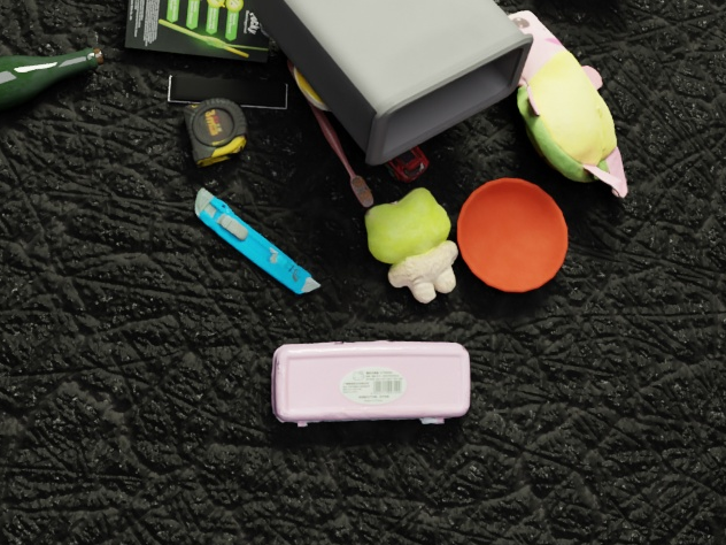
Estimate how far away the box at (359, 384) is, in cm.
106.0
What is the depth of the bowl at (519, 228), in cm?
112.8
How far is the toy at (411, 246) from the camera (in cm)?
110.0
